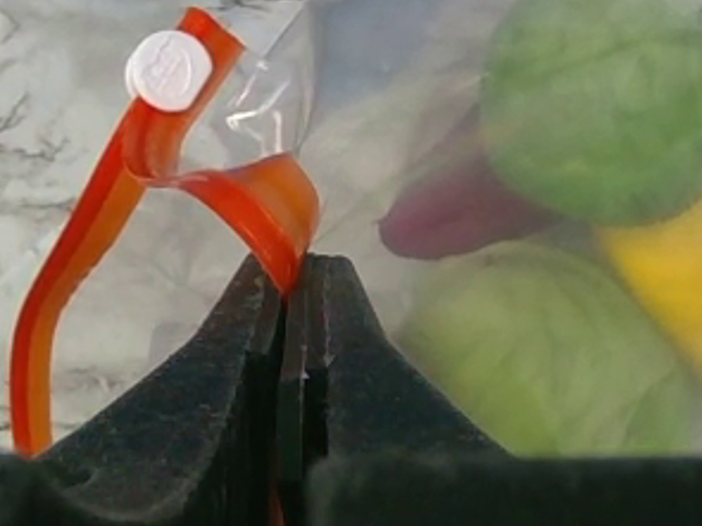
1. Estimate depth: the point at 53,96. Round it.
Around 47 centimeters.
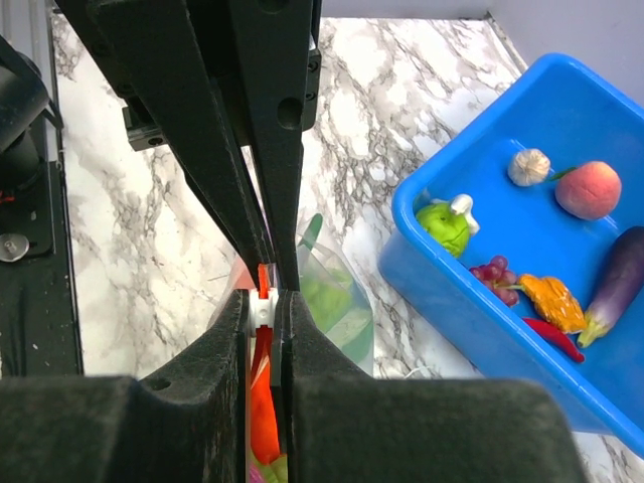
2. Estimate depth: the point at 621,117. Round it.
Around 56 centimeters.
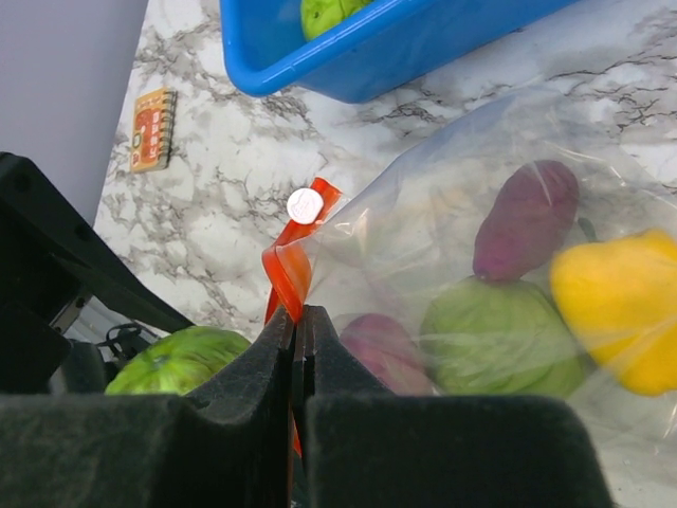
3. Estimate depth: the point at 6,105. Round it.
Around 58 centimeters.
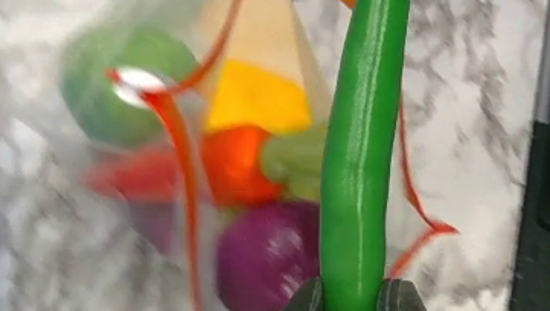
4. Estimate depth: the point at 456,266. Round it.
Around 48 centimeters.
